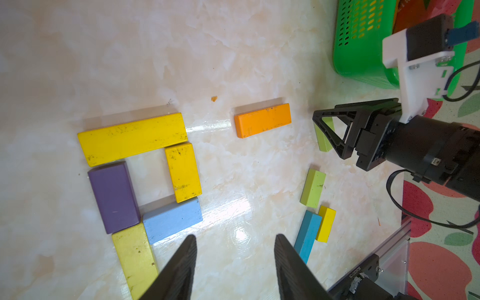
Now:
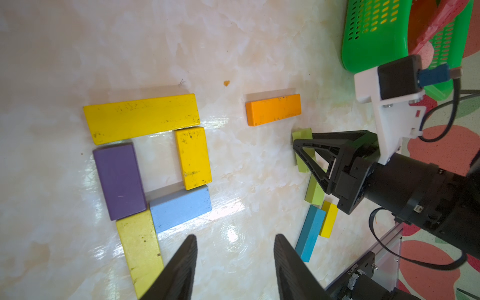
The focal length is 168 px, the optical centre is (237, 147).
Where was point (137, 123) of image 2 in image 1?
[128, 144]
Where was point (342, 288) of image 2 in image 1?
[344, 291]
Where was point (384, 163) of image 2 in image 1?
moved
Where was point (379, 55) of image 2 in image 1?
[369, 61]
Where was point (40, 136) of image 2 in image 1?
[41, 161]
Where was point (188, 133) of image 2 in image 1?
[177, 150]
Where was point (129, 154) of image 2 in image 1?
[121, 173]
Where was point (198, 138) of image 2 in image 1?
[186, 154]
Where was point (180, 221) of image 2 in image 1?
[173, 232]
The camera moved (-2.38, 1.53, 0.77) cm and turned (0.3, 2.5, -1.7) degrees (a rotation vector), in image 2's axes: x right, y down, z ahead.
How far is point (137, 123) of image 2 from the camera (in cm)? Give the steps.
Same point in image 1: (128, 144)
Lens distortion: small
Without the rotation = (128, 144) rotated by (-0.3, -2.5, 1.7) degrees = (117, 141)
Shift in x = 117 - 137 = -20 px
Pixels from centre = 117 - 237 = -120 px
Depth = (focal length × move right - pixels from centre × move ahead) / shift = (168 × (-2.38) - (-120) × 0.77) / (-20) = (-399.84 - (-92.4)) / (-20) = -307.44 / (-20) = 15.4 cm
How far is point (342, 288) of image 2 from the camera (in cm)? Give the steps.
Same point in image 1: (344, 291)
Lens distortion: small, but non-square pixels can throw off triangulation
Depth by eye ≈ 38.9 cm
